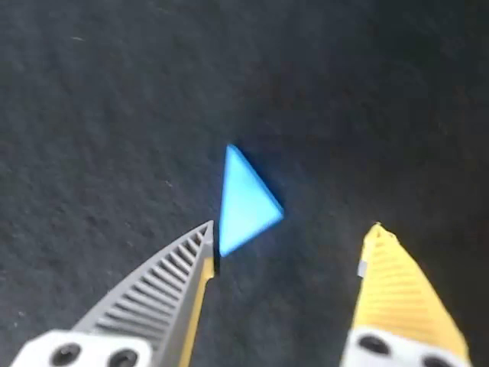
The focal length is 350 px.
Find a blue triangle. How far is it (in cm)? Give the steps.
Position in the image: (250, 209)
Edge pixels: (221, 200), (280, 205)
Size in pixels = sqrt((280 - 221)**2 + (205 - 200)**2) = 59 px
True size ~ 2.5 cm
Depth = focal length * true size / size in pixels = 350 * 2.5 / 59 = 14.8 cm
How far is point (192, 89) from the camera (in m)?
0.145
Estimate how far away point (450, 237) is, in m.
0.149
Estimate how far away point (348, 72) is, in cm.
13.8
